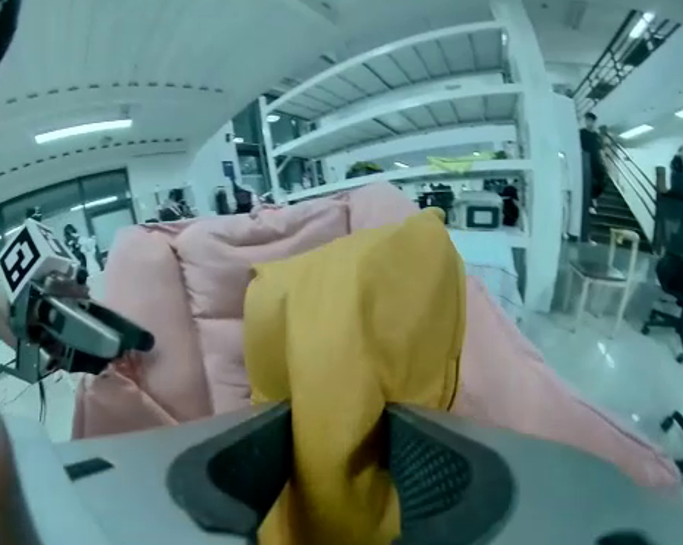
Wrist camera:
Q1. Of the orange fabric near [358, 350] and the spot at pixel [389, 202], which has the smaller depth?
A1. the orange fabric near [358, 350]

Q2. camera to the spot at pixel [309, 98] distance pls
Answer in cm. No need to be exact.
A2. about 163 centimeters

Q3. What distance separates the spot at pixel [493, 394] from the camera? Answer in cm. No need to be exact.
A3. about 22 centimeters

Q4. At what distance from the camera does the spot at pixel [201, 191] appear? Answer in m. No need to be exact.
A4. about 4.00 meters

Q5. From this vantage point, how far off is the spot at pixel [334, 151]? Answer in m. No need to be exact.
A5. about 2.07 meters

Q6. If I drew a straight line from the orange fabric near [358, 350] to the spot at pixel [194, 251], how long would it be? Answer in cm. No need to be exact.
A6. about 41 centimeters

